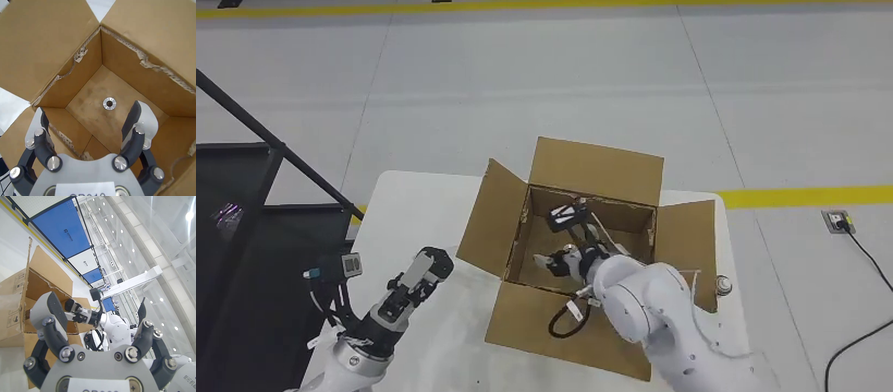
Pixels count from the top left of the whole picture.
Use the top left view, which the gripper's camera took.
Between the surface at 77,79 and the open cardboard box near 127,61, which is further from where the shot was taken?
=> the surface at 77,79
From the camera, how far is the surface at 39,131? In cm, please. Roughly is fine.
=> 8 cm
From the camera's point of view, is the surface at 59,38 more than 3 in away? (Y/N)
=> Y
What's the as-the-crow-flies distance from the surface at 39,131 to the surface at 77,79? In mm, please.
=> 205 mm
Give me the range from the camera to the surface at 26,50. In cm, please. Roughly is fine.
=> 13 cm
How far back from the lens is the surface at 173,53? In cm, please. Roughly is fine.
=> 16 cm
